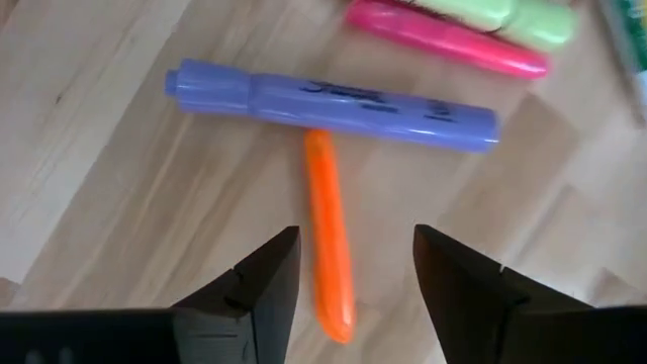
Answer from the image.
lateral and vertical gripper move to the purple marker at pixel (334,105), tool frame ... left by 9 millimetres, then up by 41 millimetres
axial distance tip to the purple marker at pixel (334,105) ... 21 millimetres
